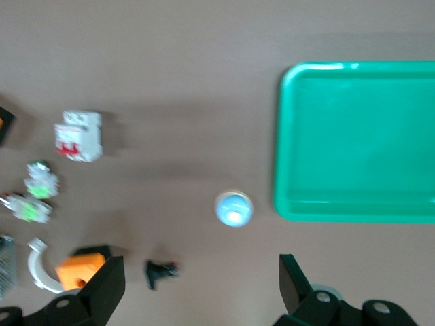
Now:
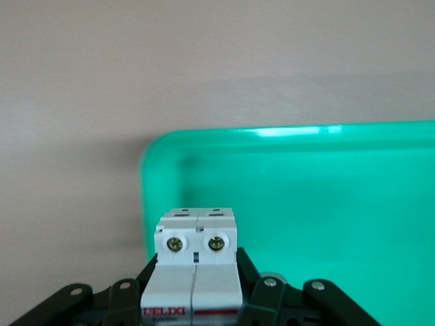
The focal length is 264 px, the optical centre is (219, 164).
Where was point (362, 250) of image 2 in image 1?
[393, 137]
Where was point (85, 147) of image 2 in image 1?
[243, 69]
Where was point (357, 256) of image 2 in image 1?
[390, 140]
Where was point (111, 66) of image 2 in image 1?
[265, 20]
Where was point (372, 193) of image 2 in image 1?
[405, 104]
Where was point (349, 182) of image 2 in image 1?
[392, 96]
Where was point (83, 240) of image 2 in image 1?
[234, 126]
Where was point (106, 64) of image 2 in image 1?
[262, 18]
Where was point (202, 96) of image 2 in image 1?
[316, 41]
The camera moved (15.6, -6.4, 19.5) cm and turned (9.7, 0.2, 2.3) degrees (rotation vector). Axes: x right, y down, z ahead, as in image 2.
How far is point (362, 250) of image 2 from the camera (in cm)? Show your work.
Match in image 1: (393, 137)
Lens distortion: small
With the camera's turn undone = (393, 137) rotated by (-9.7, -0.2, -2.3) degrees = (390, 175)
Parallax in y = 175 - 250 = -75 px
Pixels from centre = 175 - 164 = 11 px
Depth = (focal length * move down - pixels from centre * move ahead) / parallax = (264 * (-6.4) - 11 * 19.5) / (-75) = (-1689.6 - 214.5) / (-75) = -1904.1 / (-75) = 25.4 cm
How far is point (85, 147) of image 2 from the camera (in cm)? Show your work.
Match in image 1: (243, 69)
Lens distortion: small
With the camera's turn undone = (243, 69) rotated by (-9.7, -0.2, -2.3) degrees = (238, 116)
Parallax in x = 238 - 85 = 153 px
Pixels from centre = 238 - 219 = 19 px
Depth = (focal length * move right - pixels from centre * move ahead) / parallax = (264 * 15.6 - 19 * 19.5) / 153 = (4118.4 - 370.5) / 153 = 3747.9 / 153 = 24.5 cm
